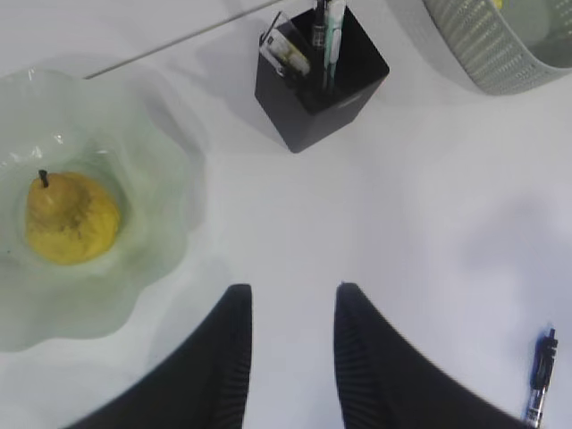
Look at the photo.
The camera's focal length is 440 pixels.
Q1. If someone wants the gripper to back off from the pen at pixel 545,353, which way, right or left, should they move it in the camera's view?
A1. left

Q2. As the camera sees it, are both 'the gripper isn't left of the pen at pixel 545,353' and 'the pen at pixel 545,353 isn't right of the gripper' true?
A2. no

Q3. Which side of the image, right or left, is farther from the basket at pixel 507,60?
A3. left

